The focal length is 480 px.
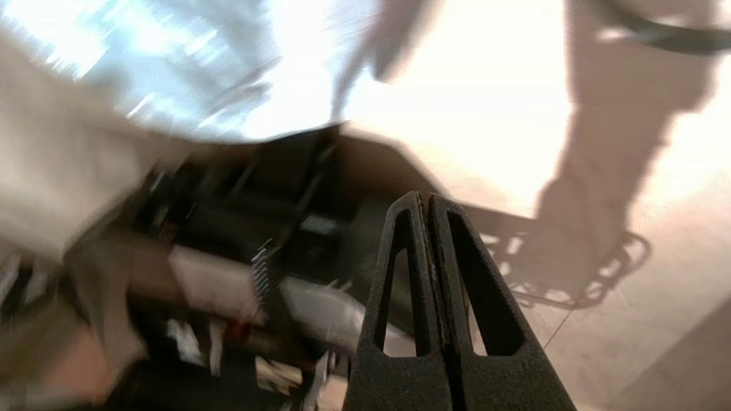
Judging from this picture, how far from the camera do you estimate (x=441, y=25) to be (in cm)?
47.7

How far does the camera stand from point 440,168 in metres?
0.60

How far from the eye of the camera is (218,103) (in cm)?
27.6

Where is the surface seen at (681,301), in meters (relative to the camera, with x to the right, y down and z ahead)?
(0.449, 0.136, 0.644)

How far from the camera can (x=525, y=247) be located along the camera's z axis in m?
0.66

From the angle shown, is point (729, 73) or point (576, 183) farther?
point (576, 183)

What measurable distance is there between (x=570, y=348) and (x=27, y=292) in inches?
30.14

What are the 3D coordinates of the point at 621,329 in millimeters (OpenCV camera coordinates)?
(405, 196, 720)

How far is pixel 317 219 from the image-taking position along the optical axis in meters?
0.49

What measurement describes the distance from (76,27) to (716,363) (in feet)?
2.99

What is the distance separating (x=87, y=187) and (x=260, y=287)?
0.60 m

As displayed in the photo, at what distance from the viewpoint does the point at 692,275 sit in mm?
606

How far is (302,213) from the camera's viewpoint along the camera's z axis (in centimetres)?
49.1

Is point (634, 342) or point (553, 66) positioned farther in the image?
point (634, 342)

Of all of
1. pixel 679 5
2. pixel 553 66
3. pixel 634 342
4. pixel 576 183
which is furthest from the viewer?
pixel 634 342

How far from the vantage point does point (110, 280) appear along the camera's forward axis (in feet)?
1.64

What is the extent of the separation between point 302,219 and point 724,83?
0.42 meters
